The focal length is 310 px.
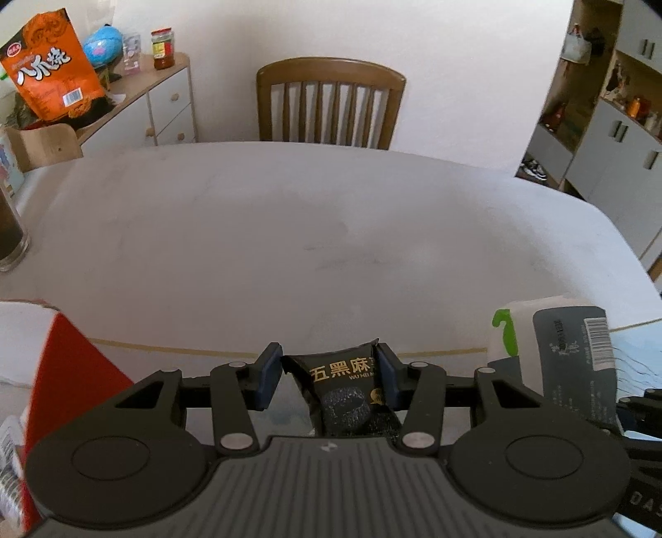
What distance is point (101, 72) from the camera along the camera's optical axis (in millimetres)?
507

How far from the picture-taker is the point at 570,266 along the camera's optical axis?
299 mm

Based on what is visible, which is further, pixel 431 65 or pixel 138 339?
pixel 431 65

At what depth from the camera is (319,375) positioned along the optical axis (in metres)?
0.125

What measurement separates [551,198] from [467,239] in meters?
0.256

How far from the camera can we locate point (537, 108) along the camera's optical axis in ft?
2.830

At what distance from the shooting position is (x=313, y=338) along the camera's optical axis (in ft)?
0.710

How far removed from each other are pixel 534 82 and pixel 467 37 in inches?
12.85

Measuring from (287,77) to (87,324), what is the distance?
813mm

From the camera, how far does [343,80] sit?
79.1 centimetres

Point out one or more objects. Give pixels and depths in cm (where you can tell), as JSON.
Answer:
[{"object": "red box", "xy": [66, 373]}, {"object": "small black snack packet", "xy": [344, 393], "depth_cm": 11.7}, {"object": "wooden chair", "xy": [329, 106], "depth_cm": 88.4}]

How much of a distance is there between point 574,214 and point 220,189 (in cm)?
52.7

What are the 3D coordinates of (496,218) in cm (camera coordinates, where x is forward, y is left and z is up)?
(33.7, -20.7, 7.1)

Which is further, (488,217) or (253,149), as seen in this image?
(253,149)

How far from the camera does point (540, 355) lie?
0.136 metres

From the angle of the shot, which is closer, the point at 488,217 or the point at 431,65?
the point at 488,217

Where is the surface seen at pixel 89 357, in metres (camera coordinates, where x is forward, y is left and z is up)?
(0.100, 0.101, -0.035)

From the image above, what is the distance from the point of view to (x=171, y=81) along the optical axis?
669 mm
